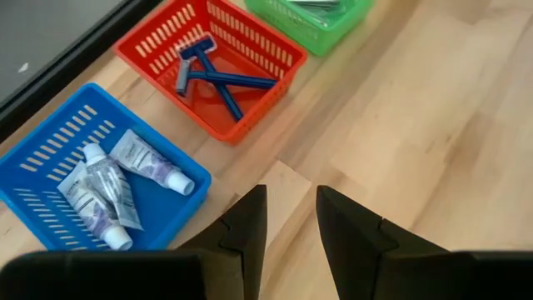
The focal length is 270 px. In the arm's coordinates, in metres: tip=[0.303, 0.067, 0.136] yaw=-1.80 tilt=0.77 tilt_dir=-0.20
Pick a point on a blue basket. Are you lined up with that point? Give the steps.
Blue basket: pixel (50, 133)
Going straight down, the gripper lands at: (284, 240)
Offset right in the picture: about -0.205 m
Offset up in the picture: about 0.083 m
Picture right, in the arm's axes = (cos(yaw), sin(yaw)) = (cos(-1.80), sin(-1.80)) = (-0.227, -0.974)
Picture up, in the arm's axes = (-sin(yaw), cos(yaw)) = (0.974, -0.227)
Move = offset right * picture right + offset up * picture up = -0.205 * (-0.227, -0.974) + 0.083 * (0.974, -0.227) = (0.127, 0.181) m
Target = tip + move = (0.303, 0.067) + (0.127, 0.181) = (0.430, 0.248) m
Distance to move = sqrt(0.127^2 + 0.181^2) = 0.221 m
Lined up (within 0.02 m)? 0.221 >= 0.02, so no
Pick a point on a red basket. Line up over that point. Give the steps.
Red basket: pixel (250, 51)
Going straight down, the gripper lands at: (284, 240)
Offset right in the picture: about -0.034 m
Offset up in the picture: about 0.191 m
Picture right, in the arm's axes = (cos(yaw), sin(yaw)) = (cos(-1.80), sin(-1.80)) = (-0.227, -0.974)
Picture up, in the arm's axes = (-sin(yaw), cos(yaw)) = (0.974, -0.227)
Move = offset right * picture right + offset up * picture up = -0.034 * (-0.227, -0.974) + 0.191 * (0.974, -0.227) = (0.194, -0.010) m
Target = tip + move = (0.303, 0.067) + (0.194, -0.010) = (0.497, 0.057) m
Distance to move = sqrt(0.194^2 + (-0.010)^2) = 0.194 m
Lined up before moving (within 0.02 m)? 0.194 >= 0.02, so no
